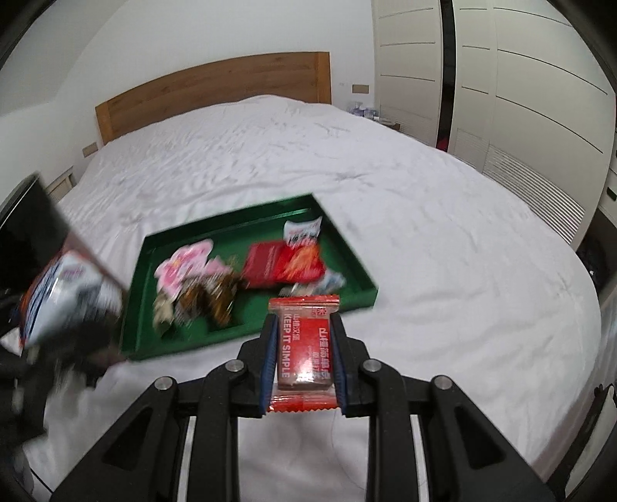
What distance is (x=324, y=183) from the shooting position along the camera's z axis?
0.471 m

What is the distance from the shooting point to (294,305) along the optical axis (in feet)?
0.380

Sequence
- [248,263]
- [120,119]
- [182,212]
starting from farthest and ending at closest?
1. [120,119]
2. [182,212]
3. [248,263]

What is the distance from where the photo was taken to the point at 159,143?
101.2 cm

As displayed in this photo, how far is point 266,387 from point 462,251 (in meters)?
0.344

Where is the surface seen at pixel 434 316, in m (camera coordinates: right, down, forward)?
(0.147, 0.064, 0.230)

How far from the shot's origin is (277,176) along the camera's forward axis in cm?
51.2

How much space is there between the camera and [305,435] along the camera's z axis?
0.520 ft

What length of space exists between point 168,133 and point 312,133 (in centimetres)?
86.8

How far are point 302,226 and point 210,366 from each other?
0.802 ft

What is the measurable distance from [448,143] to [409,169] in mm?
1135

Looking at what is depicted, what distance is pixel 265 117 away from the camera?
1.139 metres

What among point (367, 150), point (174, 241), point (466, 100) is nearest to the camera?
point (174, 241)

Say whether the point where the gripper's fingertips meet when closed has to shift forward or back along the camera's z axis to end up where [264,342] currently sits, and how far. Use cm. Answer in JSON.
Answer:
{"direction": "back", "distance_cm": 3.7}

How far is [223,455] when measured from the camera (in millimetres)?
40

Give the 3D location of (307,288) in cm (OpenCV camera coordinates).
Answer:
(0.7, 3.4, 26.8)

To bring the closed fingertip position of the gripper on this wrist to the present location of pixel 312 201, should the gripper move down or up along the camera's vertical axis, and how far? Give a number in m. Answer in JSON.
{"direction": "up", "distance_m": 0.133}

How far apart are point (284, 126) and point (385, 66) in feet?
4.273

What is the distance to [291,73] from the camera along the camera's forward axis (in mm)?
1372

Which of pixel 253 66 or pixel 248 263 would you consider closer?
pixel 248 263

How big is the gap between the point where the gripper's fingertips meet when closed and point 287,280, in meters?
0.152

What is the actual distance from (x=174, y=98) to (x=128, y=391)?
6.006 feet

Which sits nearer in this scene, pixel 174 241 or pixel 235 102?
pixel 174 241

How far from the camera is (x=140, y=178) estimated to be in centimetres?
64.4

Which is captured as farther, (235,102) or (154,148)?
(235,102)

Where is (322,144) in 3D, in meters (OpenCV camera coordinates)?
(0.066, -0.372, 0.713)

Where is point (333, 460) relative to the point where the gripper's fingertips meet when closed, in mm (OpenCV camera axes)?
(24, 124, 8)
